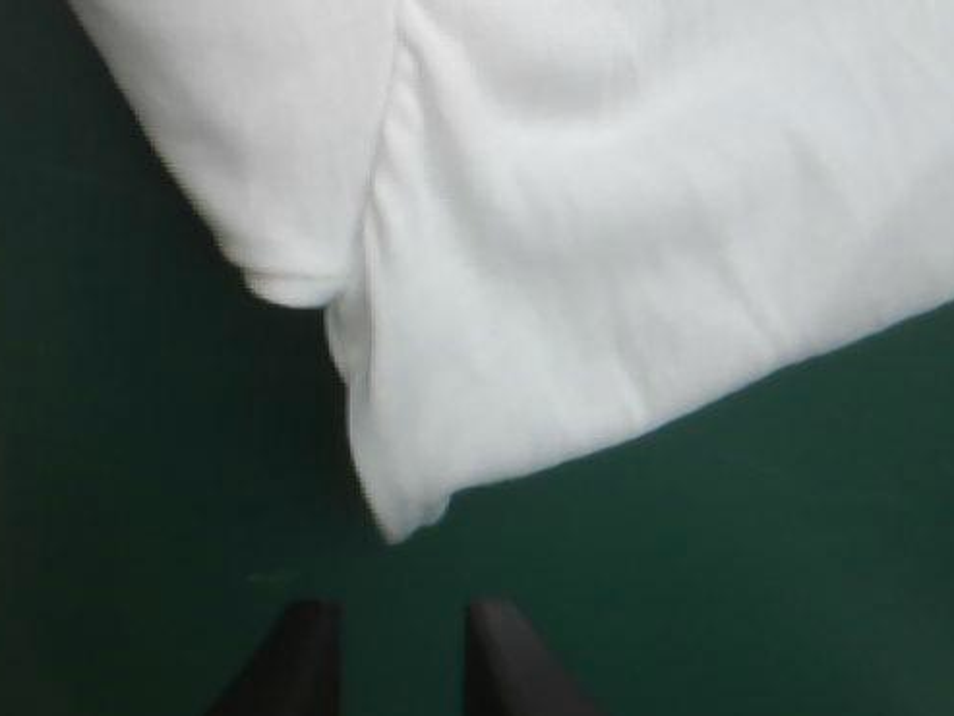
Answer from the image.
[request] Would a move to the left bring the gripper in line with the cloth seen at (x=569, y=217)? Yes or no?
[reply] no
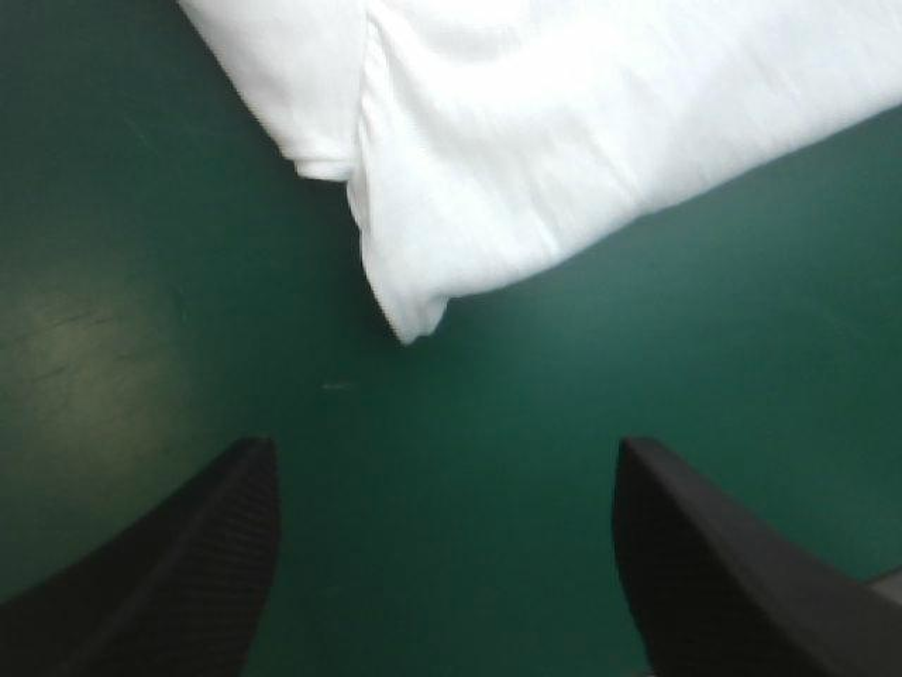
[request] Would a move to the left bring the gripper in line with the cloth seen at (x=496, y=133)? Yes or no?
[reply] no
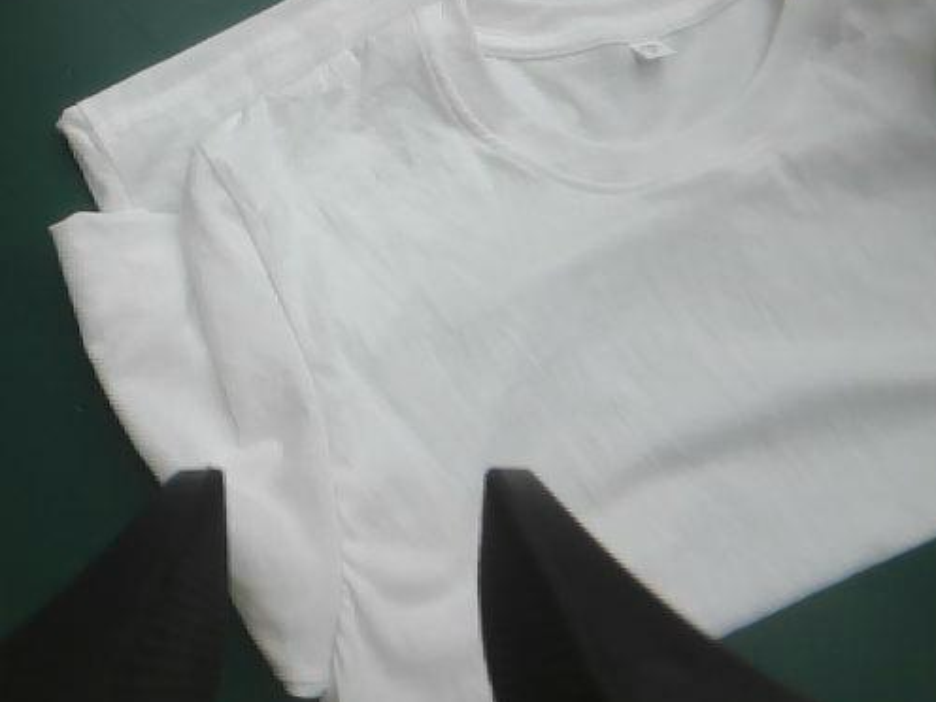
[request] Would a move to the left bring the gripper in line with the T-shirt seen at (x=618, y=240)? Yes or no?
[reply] no
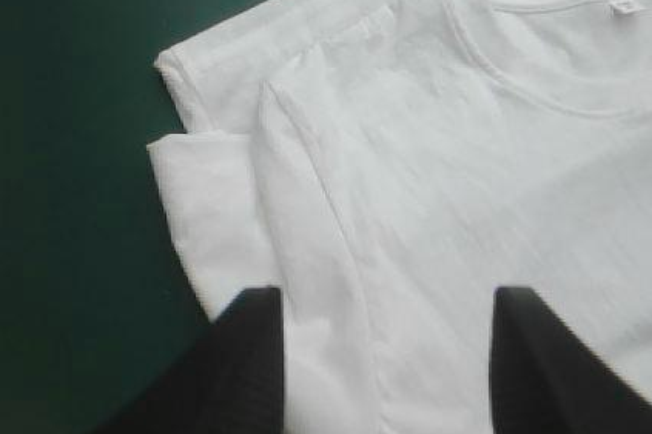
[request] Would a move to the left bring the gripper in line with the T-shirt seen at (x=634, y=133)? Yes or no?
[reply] no
